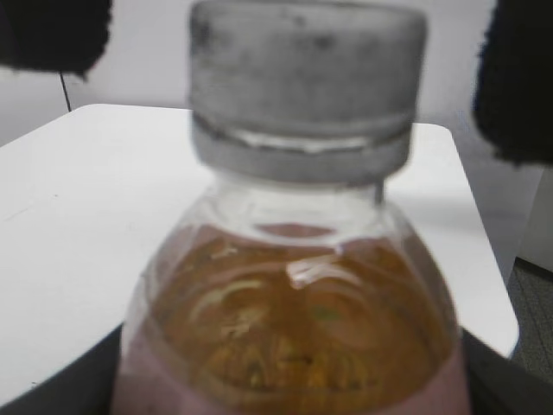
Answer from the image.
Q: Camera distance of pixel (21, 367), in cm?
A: About 25.1cm from the camera.
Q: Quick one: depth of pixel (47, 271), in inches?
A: Pixel (47, 271) sits about 12.8in away.
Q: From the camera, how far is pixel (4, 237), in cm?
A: I'd estimate 36.2cm.
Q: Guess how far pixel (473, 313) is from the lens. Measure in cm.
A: Pixel (473, 313) sits about 28.3cm away.
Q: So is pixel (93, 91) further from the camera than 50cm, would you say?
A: Yes
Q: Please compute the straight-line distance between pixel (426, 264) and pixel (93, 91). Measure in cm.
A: Looks like 56.3cm.
